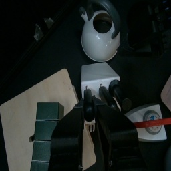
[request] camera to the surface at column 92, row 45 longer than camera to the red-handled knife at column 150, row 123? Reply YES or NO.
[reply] YES
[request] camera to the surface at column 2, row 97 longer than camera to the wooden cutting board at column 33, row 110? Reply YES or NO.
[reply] YES
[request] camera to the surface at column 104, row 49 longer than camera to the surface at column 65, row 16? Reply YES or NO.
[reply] NO
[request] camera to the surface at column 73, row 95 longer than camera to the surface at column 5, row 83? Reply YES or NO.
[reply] NO
